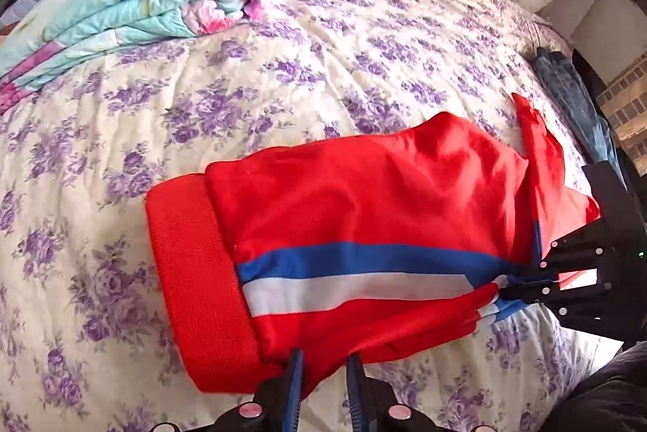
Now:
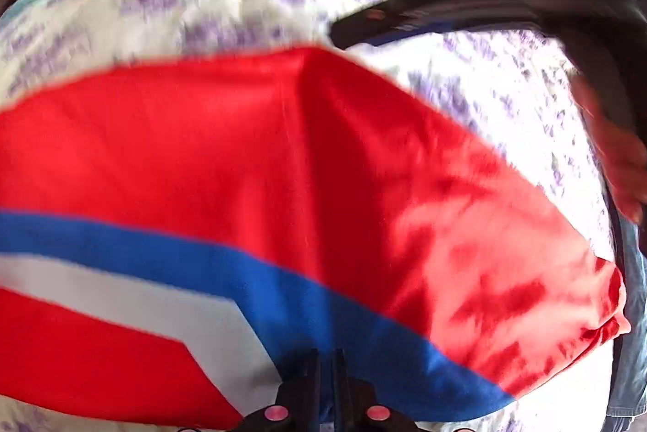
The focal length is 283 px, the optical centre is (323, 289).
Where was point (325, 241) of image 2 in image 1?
[479, 224]
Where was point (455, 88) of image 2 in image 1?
[480, 118]
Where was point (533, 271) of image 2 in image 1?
[553, 216]
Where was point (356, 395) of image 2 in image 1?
on the gripper
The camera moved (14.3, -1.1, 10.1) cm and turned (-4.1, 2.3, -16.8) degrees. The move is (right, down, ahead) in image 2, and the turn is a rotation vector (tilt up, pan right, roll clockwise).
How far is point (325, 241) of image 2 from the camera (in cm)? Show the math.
Match in image 1: (479, 224)
Lens distortion: too large to triangulate
Depth by eye ≈ 12.2 cm
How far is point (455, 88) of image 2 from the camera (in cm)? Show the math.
Match in image 1: (480, 118)
Lens distortion: too large to triangulate
Depth by eye ≈ 16.5 cm
